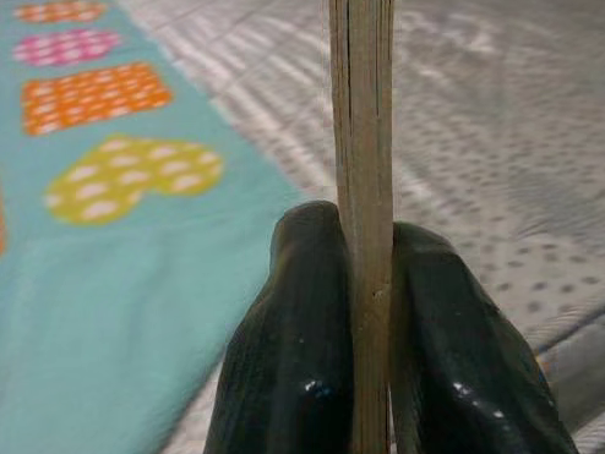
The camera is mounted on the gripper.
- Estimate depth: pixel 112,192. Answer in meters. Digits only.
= 0.352
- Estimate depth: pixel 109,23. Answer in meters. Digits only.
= 0.668
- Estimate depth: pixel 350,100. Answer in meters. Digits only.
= 0.073
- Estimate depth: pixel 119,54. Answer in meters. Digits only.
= 0.577
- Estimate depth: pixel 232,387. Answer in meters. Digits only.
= 0.064
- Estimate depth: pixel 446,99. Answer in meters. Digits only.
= 0.486
